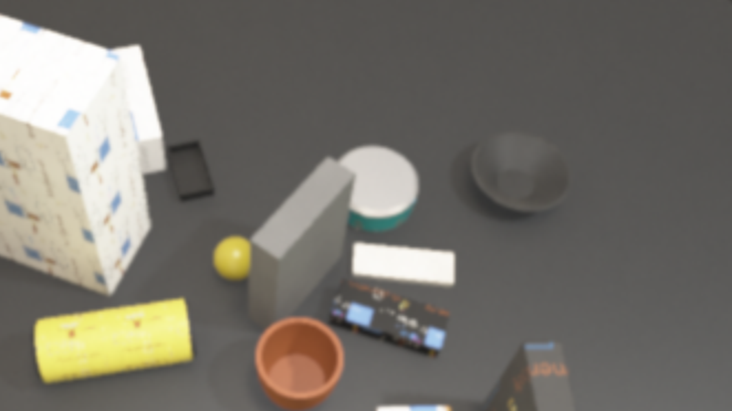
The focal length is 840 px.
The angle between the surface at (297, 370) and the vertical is 90 deg.
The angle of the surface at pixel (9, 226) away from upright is 0 deg.
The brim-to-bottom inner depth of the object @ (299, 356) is 5.0 cm.
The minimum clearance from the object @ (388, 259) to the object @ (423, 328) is 1.7 cm.
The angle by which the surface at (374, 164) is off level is 0 deg.
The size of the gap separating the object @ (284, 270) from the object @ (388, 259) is 1.3 cm.
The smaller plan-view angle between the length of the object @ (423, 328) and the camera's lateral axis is 15 deg.
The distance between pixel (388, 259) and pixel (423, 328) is 8.4 cm.
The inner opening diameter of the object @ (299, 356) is 6.5 cm.
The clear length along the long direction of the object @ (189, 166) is 6.1 cm.
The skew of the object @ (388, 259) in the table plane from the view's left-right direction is 2 deg.
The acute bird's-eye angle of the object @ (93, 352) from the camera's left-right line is 14 deg.
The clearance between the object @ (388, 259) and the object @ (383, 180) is 1.8 cm.
